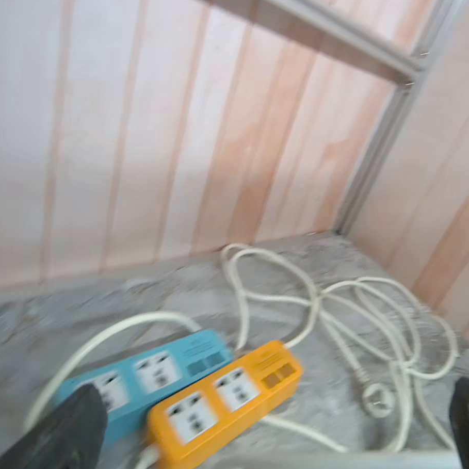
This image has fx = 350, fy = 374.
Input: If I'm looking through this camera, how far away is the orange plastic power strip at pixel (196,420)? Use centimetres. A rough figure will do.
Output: 30 cm
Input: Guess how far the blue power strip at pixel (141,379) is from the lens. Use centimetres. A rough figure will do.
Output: 32 cm
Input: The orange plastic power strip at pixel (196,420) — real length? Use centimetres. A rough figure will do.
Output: 16 cm
